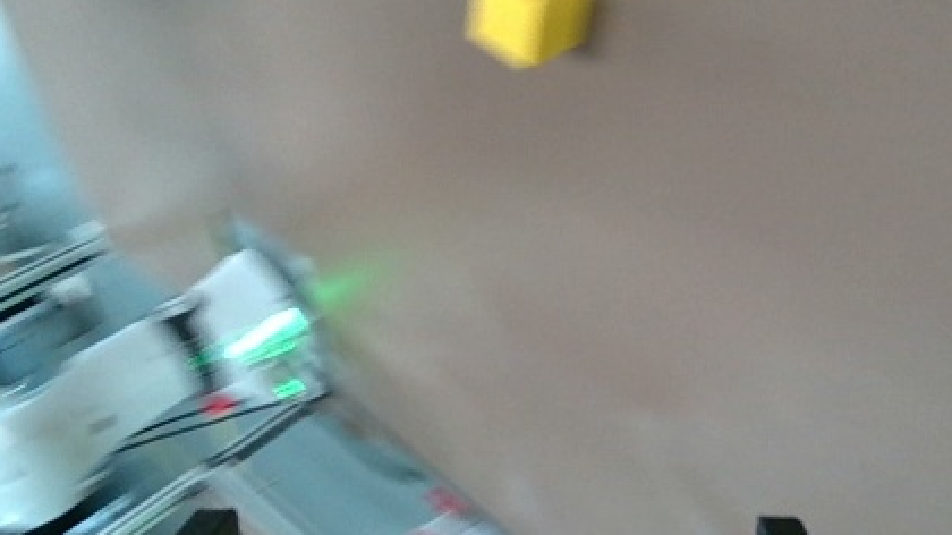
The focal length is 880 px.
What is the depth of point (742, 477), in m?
0.681
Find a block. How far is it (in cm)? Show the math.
Position in the image: (531, 3)
Edges: (470, 10), (592, 10)
Apparent size = 592 - 470 = 122 px
True size: about 7.7 cm
Depth = focal length * true size / apparent size = 880 * 7.7 / 122 = 55.5 cm
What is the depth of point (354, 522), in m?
1.196
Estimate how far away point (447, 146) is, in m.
0.725
